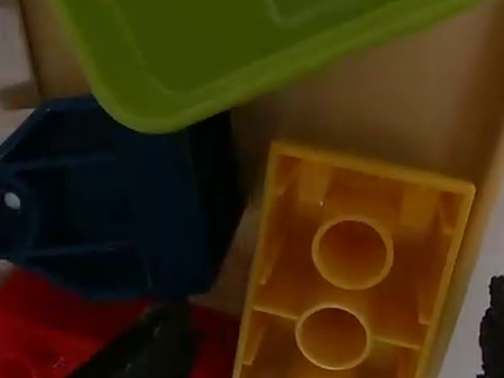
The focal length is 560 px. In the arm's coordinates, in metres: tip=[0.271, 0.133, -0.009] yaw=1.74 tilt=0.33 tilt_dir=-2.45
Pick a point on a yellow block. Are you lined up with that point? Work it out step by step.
Yellow block: pixel (354, 315)
Where the gripper would land: (334, 325)
Error right in the image ≈ 0.005 m
Error up in the image ≈ 0.003 m
Image right, in the arm's axes = (cos(yaw), sin(yaw)) = (cos(1.74), sin(1.74)) = (-0.168, 0.986)
Image up, in the arm's axes = (-sin(yaw), cos(yaw)) = (-0.986, -0.168)
Move = error right · image right + error up · image up = 0.005 · (-0.168, 0.986) + 0.003 · (-0.986, -0.168) = (-0.004, 0.004) m
Target = tip + move = (0.271, 0.133) + (-0.004, 0.004) = (0.267, 0.137) m
Distance to move = √((-0.004)² + 0.004²) = 0.006 m
Lined up (within 0.02 m)? 0.006 < 0.02, so yes
